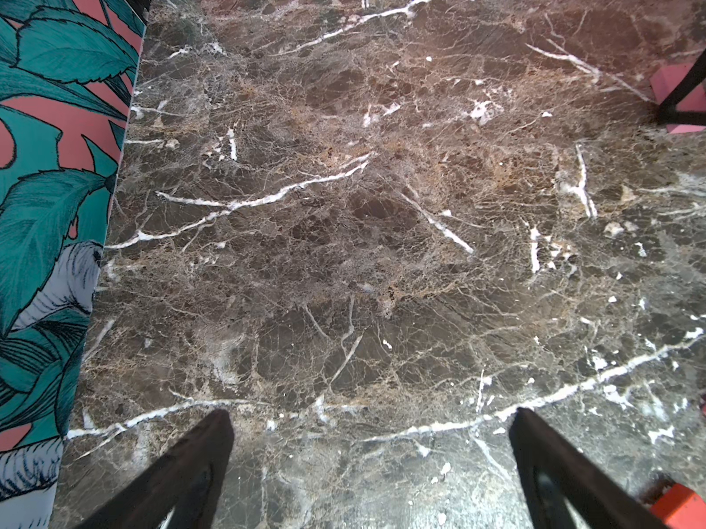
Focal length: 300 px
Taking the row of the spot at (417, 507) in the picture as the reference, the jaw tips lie above it.
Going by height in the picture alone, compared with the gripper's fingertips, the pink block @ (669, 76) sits higher.
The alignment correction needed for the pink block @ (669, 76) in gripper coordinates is 28.3 centimeters right and 10.4 centimeters up.
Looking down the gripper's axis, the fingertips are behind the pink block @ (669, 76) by 25.7 centimeters.
